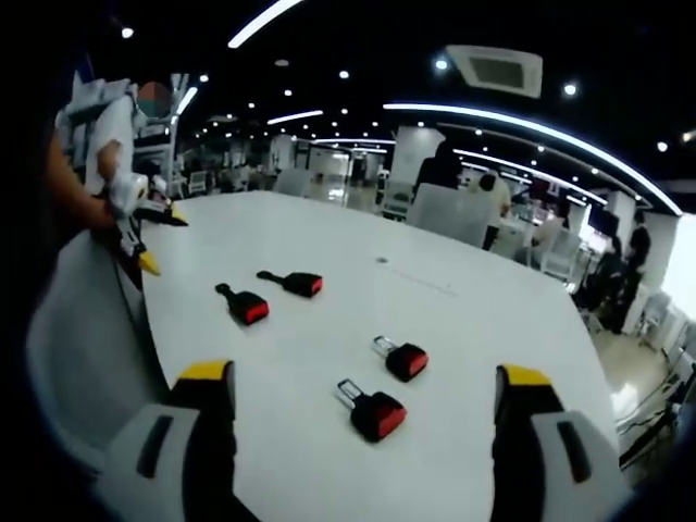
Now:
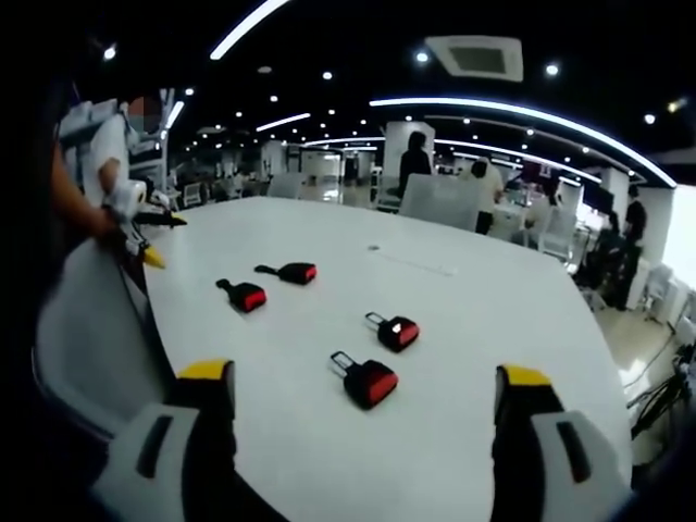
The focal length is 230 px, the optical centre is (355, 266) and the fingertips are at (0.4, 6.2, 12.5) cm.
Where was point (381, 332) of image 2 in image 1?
[389, 359]
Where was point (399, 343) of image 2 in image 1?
[408, 373]
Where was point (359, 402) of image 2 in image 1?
[366, 436]
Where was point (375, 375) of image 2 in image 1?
[384, 409]
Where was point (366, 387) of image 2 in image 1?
[374, 421]
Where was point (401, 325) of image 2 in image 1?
[411, 354]
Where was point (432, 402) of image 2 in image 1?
[438, 436]
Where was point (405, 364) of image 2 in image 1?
[413, 396]
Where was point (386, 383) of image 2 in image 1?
[395, 417]
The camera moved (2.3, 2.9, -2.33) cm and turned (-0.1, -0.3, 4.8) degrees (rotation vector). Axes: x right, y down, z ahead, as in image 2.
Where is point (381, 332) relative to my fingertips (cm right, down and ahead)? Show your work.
In image 1: (389, 359)
Lens distortion: too large to triangulate
Depth by eye: about 32.2 cm
Right of the camera: about 3.7 cm
Down from the camera: about 9.5 cm
Offset = (right, down, depth) - fingertips = (3.7, 9.5, 32.2) - (0.4, 6.2, 12.5) = (3.3, 3.3, 19.7) cm
Would the fingertips close on that exact spot? no
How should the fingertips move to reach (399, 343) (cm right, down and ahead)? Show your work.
In image 1: (408, 373)
Lens distortion: too large to triangulate
Depth by eye: about 29.9 cm
Right of the camera: about 6.1 cm
Down from the camera: about 10.5 cm
Offset = (right, down, depth) - fingertips = (6.1, 10.5, 29.9) - (0.4, 6.2, 12.5) = (5.7, 4.3, 17.4) cm
Would the fingertips close on that exact spot? no
